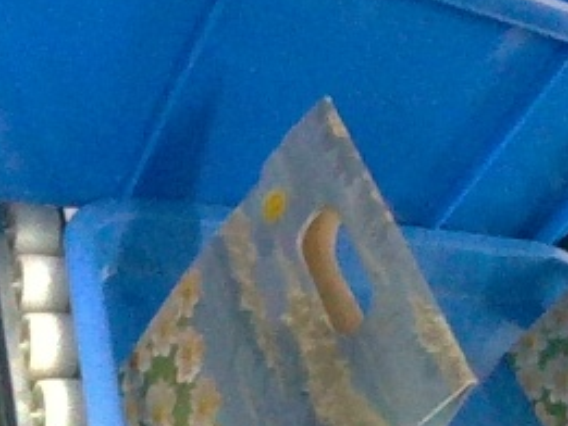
A straight line from the spot at (x=523, y=118) to the flower gift bag at pixel (x=279, y=387) would be 24.6 cm long.
The camera depth at the flower gift bag at pixel (x=279, y=387) is 27.4 cm.
The Euclidean distance from the spot at (x=220, y=53) to the spot at (x=538, y=327) measures 23.2 cm.
Looking through the camera, the spot at (x=220, y=53) is about 36.4 cm away.
The camera sees the spot at (x=479, y=335) at a depth of 49.2 cm.
The vector from the spot at (x=479, y=335) to the spot at (x=277, y=285) has a length of 23.8 cm.
Relative to the camera, the spot at (x=277, y=285) sits at a depth of 28.6 cm.
